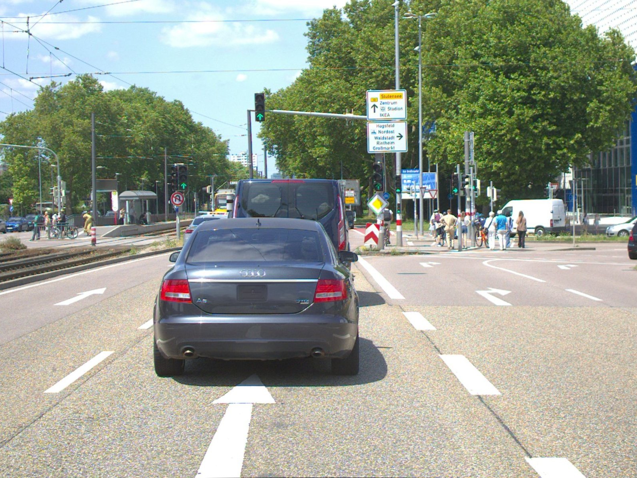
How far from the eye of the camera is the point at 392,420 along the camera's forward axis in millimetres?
9926

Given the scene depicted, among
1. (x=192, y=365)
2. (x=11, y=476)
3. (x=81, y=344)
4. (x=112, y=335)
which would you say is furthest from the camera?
(x=112, y=335)

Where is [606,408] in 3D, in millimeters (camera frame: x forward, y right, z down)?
(10576, 2234, 1305)

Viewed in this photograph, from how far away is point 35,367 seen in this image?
1317cm

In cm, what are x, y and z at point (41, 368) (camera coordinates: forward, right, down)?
(1303, -264, 123)

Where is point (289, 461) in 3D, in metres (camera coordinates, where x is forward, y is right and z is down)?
(8.32, -0.18, 1.34)

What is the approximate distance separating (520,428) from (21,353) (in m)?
6.65

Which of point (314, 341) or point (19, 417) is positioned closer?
point (19, 417)

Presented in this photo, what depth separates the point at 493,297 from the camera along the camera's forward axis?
23.8 meters

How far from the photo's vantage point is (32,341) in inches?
615

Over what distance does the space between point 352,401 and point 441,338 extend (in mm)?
5158

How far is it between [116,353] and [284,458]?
611cm

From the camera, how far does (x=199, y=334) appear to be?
11.5m

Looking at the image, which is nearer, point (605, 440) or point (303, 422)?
point (605, 440)

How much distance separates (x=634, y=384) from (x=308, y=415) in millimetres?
3419

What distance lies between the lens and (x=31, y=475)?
7829 mm

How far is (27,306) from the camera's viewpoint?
70.3 ft

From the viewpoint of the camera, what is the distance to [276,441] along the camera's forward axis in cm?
898

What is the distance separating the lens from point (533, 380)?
12282mm

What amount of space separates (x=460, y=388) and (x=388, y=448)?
298 cm

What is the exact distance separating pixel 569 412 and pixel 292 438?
2457 millimetres

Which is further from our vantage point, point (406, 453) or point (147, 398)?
point (147, 398)

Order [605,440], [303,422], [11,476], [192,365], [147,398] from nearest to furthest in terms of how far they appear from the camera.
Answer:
[11,476] < [605,440] < [303,422] < [147,398] < [192,365]
